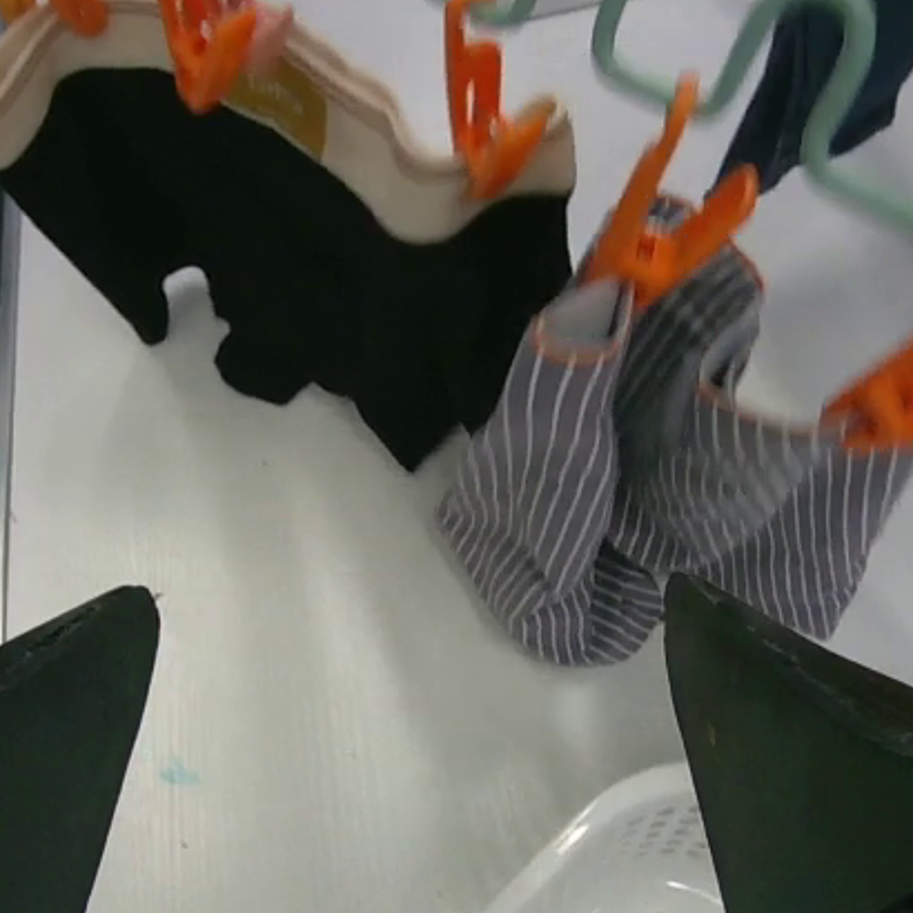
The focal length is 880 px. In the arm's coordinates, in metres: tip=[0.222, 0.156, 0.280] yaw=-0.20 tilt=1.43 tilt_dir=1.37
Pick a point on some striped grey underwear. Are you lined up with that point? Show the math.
Striped grey underwear: at (713, 473)
Where the gripper would land if lowered vertically: (415, 862)
Offset right in the image: about 0.093 m
Offset up in the image: about 0.088 m
Image right, in the arm's axes = (cos(yaw), sin(yaw)) = (cos(-0.20), sin(-0.20)) = (0.980, -0.199)
Image up, in the arm's axes = (-sin(yaw), cos(yaw)) = (0.199, 0.980)
Move = offset right * image right + offset up * image up = 0.093 * (0.980, -0.199) + 0.088 * (0.199, 0.980) = (0.109, 0.068) m
New position = tip + move = (0.222, 0.156) + (0.109, 0.068) = (0.331, 0.224) m
Length of the move = sqrt(0.109^2 + 0.068^2) = 0.128 m
Lined up (within 0.02 m)? 0.128 >= 0.02, so no
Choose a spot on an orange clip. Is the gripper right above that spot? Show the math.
Orange clip: at (495, 148)
Where the gripper would land if lowered vertically: (415, 862)
Offset right in the image: about 0.021 m
Offset up in the image: about 0.135 m
Image right, in the arm's axes = (cos(yaw), sin(yaw)) = (cos(-0.20), sin(-0.20)) = (0.980, -0.199)
Image up, in the arm's axes = (-sin(yaw), cos(yaw)) = (0.199, 0.980)
Move = offset right * image right + offset up * image up = 0.021 * (0.980, -0.199) + 0.135 * (0.199, 0.980) = (0.047, 0.128) m
New position = tip + move = (0.222, 0.156) + (0.047, 0.128) = (0.269, 0.284) m
Length of the move = sqrt(0.047^2 + 0.128^2) = 0.136 m
Lined up (within 0.02 m)? 0.136 >= 0.02, so no
